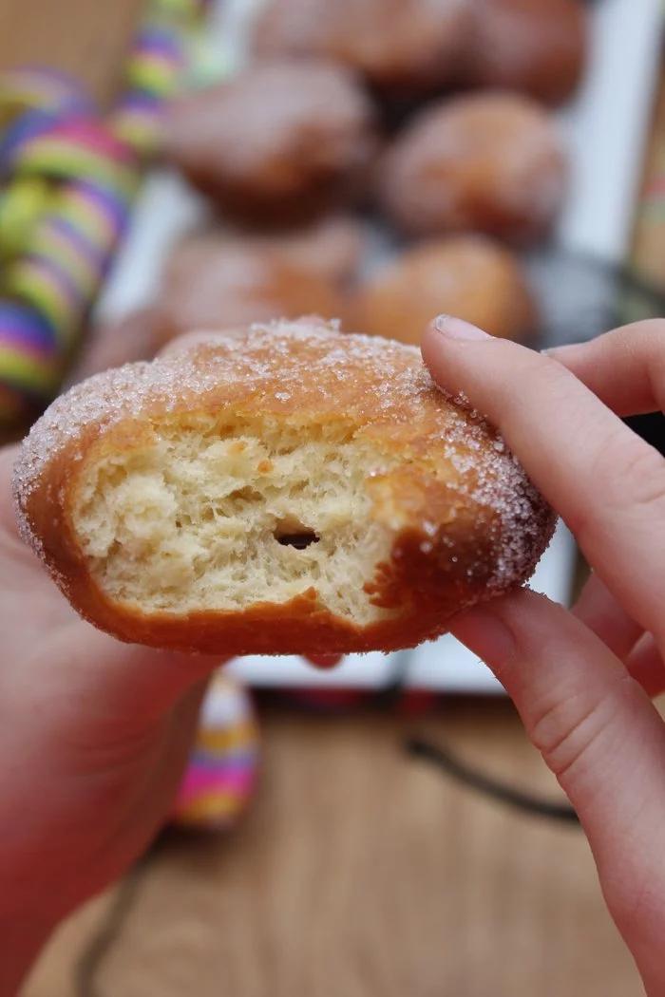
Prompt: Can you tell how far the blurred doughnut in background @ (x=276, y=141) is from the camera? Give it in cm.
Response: Approx. 52.9cm.

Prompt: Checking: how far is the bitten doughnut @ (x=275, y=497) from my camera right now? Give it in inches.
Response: Approx. 10.0in.

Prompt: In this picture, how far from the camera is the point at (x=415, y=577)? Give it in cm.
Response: Approx. 23.8cm.

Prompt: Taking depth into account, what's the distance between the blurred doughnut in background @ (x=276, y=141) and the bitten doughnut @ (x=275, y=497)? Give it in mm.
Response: Approx. 301mm.

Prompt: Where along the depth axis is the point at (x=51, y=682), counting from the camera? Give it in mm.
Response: Approx. 294mm.

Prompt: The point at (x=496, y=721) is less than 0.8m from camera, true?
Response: Yes.

